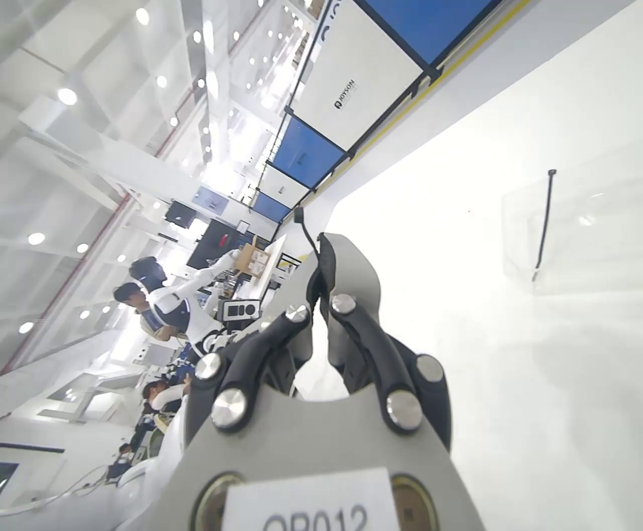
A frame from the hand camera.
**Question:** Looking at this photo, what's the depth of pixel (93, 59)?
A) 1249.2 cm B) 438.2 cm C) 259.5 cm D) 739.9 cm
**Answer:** B

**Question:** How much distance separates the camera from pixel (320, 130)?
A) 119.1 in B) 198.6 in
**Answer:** A

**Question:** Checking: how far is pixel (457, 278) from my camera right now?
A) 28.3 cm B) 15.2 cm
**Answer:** A

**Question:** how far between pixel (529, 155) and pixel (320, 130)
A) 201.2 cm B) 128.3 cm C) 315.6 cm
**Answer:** C

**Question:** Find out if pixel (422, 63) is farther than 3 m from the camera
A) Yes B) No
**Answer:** B

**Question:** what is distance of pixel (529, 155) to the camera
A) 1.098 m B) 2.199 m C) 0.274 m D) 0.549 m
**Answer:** C

